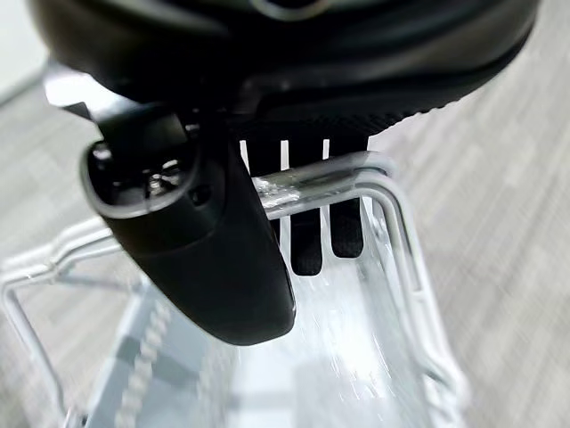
1. Is the spot at [494, 399] at a shallower depth than the spot at [468, 182]? Yes or no?
Yes.
2. Would the spot at [411, 324] be farther from the viewpoint than the spot at [503, 238]? Yes or no?
No.
3. distance camera the spot at [536, 394]
Give it in centimeters.
It's about 46.1 cm away.
4. Could you estimate how far the spot at [490, 292] is from the camera, in centimeters?
Looks like 57.6 cm.
5. How far is the spot at [494, 399] away from the spot at [319, 254], in centimeters?
That's roughly 57.9 cm.
